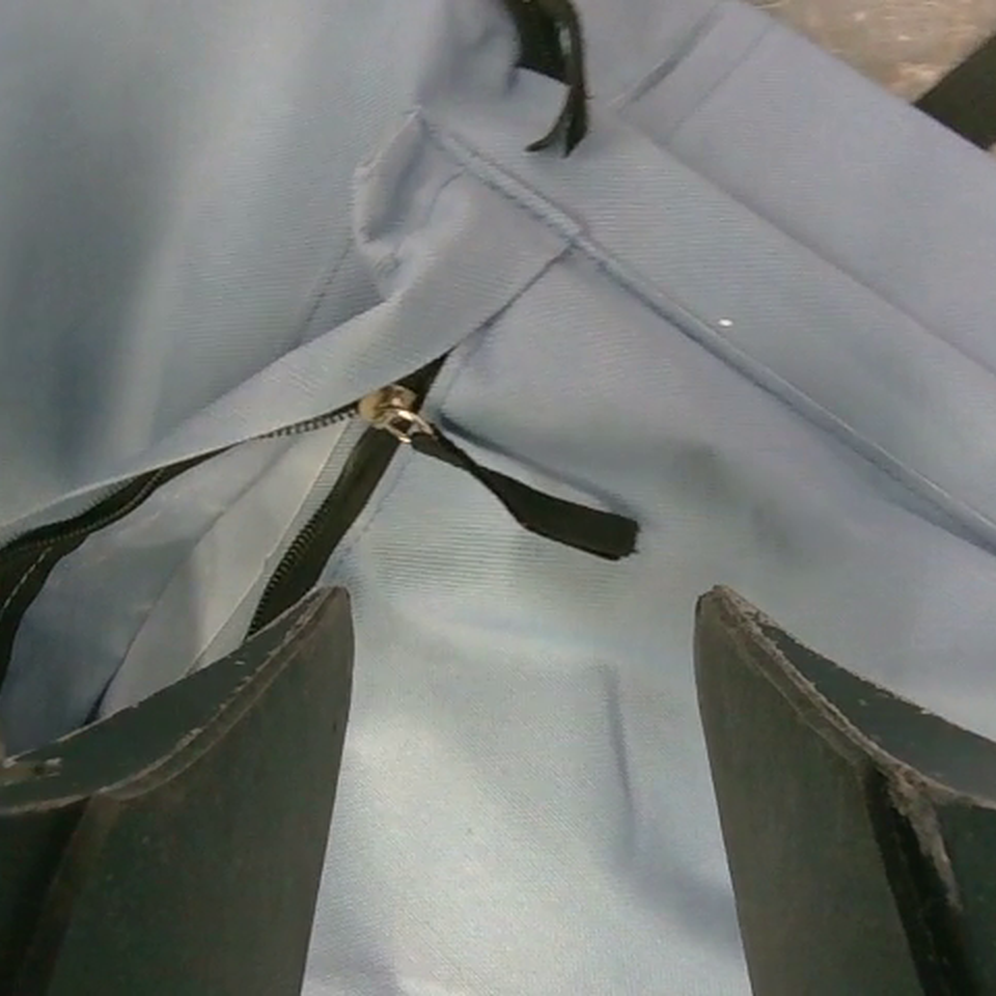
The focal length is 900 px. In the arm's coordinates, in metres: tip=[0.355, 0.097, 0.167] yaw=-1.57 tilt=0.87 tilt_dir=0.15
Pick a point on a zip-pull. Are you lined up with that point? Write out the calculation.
Zip-pull: pixel (594, 530)
Where the gripper would land if it went straight down: (561, 574)
Offset right in the image ≈ 0.007 m
Offset up in the image ≈ 0.010 m
Image right, in the arm's axes = (cos(yaw), sin(yaw)) = (cos(-1.57), sin(-1.57)) = (0.001, -1.000)
Image up, in the arm's axes = (-sin(yaw), cos(yaw)) = (1.000, 0.001)
Move = offset right × image right + offset up × image up = 0.007 × (0.001, -1.000) + 0.010 × (1.000, 0.001) = (0.010, -0.007) m
Target = tip + move = (0.355, 0.097) + (0.010, -0.007) = (0.365, 0.090) m
Length of the move = √(0.010² + (-0.007)²) = 0.012 m
Lined up (within 0.02 m)? 0.012 < 0.02, so yes
